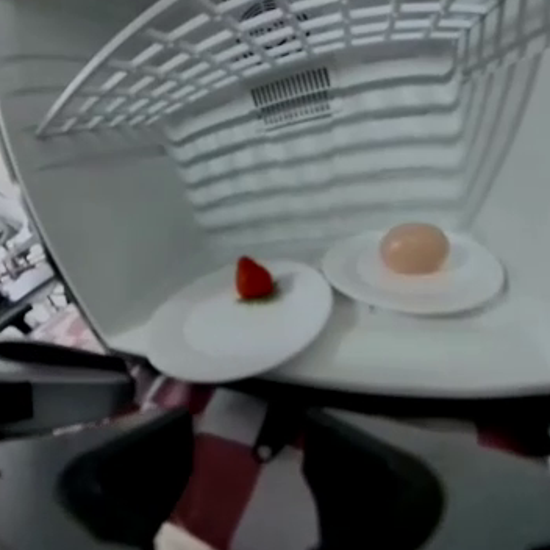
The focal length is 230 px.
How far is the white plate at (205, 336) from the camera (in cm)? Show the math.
True size ≈ 15.0 cm
Opposite edges: (152, 360), (326, 283)
Size in the image = √((326 − 152)² + (360 − 283)²) = 190 px
Distance from the camera = focal length × true size / size in the image = 230 × 15.0 / 190 = 18.2 cm
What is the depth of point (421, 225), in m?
0.155
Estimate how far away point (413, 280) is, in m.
0.162
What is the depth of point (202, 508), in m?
0.122
